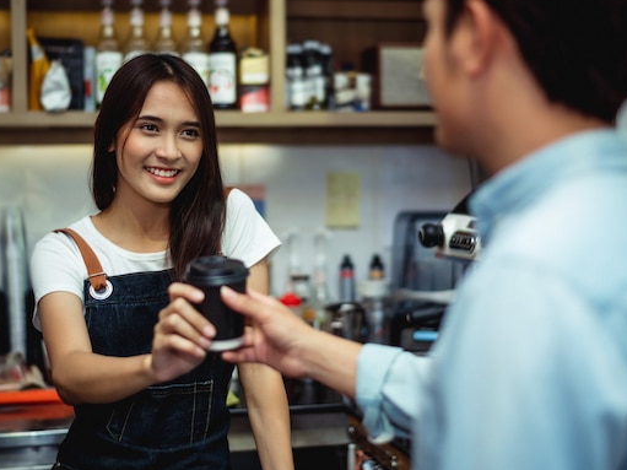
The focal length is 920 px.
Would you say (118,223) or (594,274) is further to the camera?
(118,223)

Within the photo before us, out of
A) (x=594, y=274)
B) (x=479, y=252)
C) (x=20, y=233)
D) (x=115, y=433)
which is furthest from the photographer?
(x=20, y=233)

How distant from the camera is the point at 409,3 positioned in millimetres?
3129

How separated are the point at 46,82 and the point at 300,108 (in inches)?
30.2

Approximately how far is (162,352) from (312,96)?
173 cm

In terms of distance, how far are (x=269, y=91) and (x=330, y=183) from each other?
1.58ft

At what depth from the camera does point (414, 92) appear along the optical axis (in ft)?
9.62

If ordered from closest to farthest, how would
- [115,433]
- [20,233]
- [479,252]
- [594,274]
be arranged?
1. [594,274]
2. [115,433]
3. [479,252]
4. [20,233]

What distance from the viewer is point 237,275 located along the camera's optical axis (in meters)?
1.22

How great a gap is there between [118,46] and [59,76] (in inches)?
10.9

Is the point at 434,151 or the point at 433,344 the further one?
the point at 434,151

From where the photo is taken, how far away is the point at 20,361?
2659 millimetres

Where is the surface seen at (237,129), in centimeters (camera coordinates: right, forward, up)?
(-25, 298, 34)

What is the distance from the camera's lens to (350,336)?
2.89 metres

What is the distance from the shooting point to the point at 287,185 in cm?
313

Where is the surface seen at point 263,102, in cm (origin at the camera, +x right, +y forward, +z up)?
(-15, 280, 40)

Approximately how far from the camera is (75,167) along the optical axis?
296 cm

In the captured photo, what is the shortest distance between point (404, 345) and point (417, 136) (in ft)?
3.29

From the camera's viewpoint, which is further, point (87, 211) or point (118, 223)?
point (87, 211)

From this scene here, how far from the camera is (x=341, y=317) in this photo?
290 cm

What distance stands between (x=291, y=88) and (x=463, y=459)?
2238 mm

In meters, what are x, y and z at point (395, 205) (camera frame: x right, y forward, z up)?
(0.29, 3.21, 0.10)

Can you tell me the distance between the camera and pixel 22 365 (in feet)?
8.68
